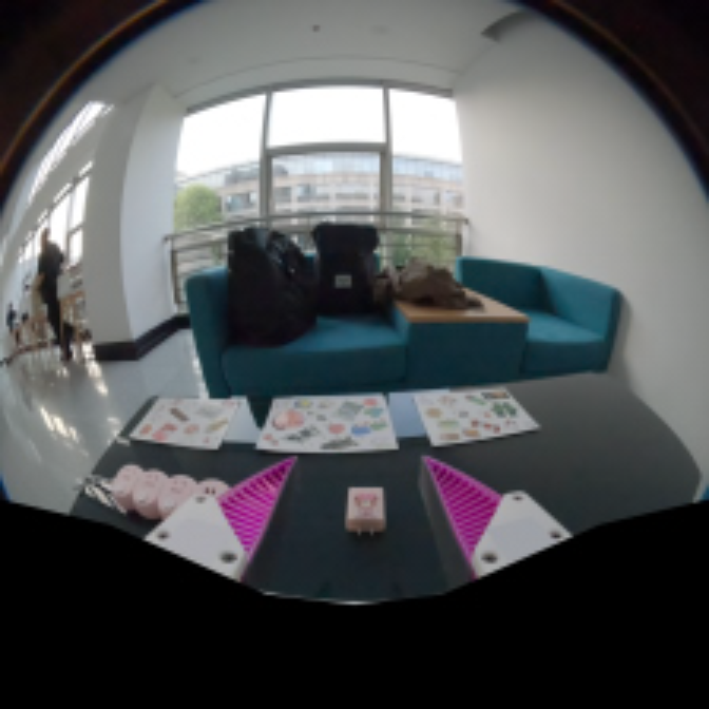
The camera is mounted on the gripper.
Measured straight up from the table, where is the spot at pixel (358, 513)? Approximately 2.8 centimeters.
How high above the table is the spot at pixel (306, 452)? Approximately 0.0 centimeters.
